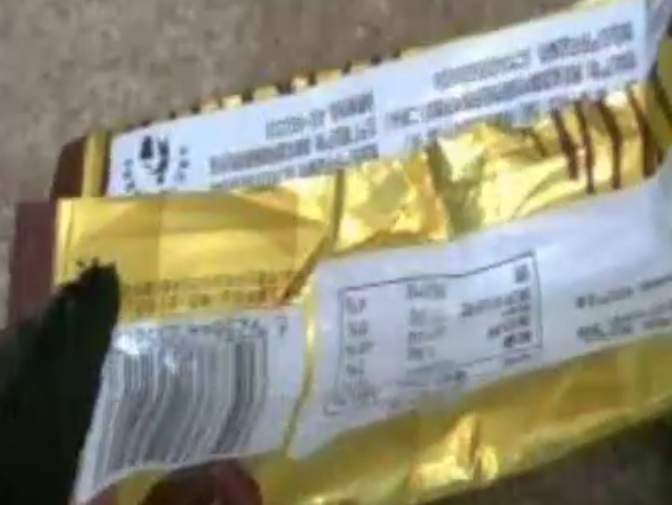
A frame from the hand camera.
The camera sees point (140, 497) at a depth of 12.4 cm.
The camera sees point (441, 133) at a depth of 12.9 cm.
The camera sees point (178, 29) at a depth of 16.9 cm.
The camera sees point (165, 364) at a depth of 12.3 cm.
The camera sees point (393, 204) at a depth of 12.6 cm.
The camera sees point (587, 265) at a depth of 10.9 cm.
